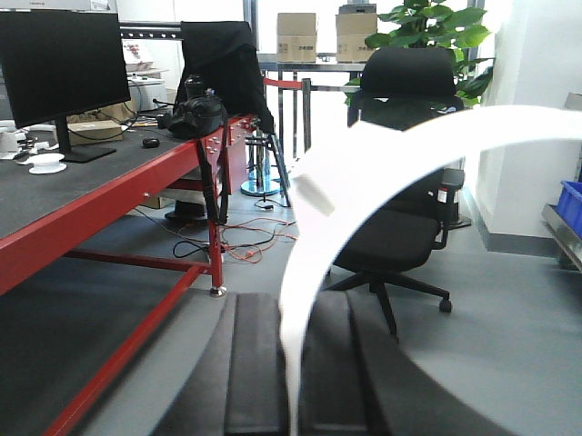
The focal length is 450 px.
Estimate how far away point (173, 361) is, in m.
1.679
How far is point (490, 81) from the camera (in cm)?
245.5
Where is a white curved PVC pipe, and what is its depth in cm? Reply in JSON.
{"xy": [348, 176], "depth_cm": 11.1}
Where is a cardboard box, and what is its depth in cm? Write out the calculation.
Location: (296, 27)
Edge pixels: (277, 37), (316, 37)
Apparent span = 316 − 277 = 39 px
Actual span ≈ 24.1 cm
Distance from the camera = focal length × actual span / apparent span = 450 × 24.1 / 39 = 278.1 cm
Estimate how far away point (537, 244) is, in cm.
231.9
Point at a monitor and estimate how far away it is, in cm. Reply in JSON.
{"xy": [61, 56], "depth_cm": 148.7}
